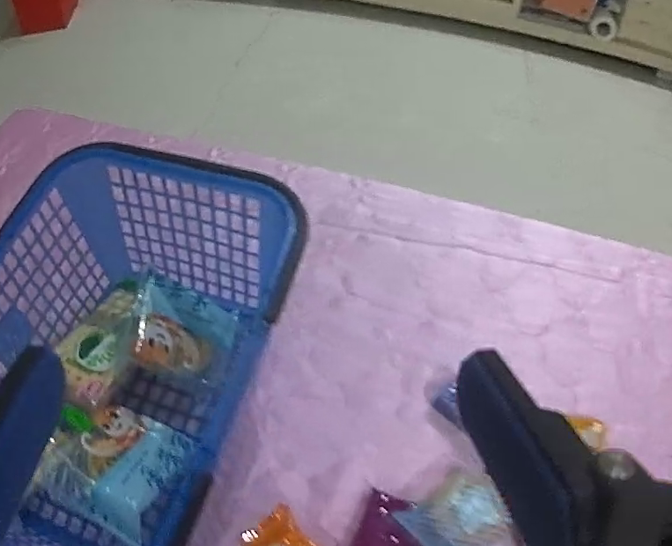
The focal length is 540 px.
The point at [264, 41] is at a depth of 1.32 metres.
The point at [76, 68] is at a depth of 1.23 metres.
The point at [627, 40] is at a depth of 1.30 metres.
The point at [528, 269] is at a depth of 0.43 metres.
